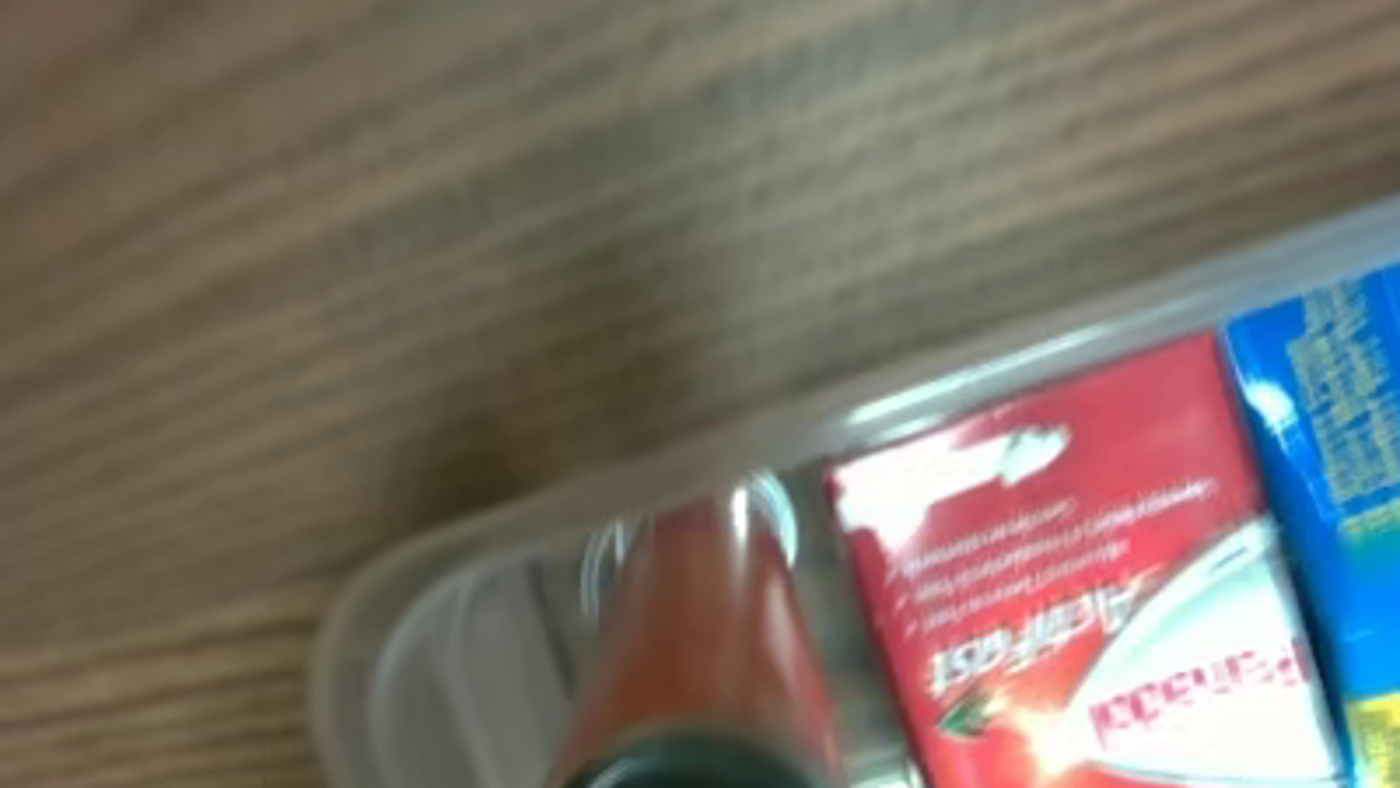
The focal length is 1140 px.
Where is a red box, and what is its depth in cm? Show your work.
Pixel: (1055, 527)
Opposite edges: (896, 695), (1280, 562)
Span in pixels = √((1280 - 896)² + (695 - 562)²) = 406 px
Real span ≈ 7.0 cm
Depth = focal length × real span / span in pixels = 1140 × 7.0 / 406 = 19.7 cm
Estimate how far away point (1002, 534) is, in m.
0.194
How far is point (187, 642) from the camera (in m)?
0.229
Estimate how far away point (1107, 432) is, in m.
0.192
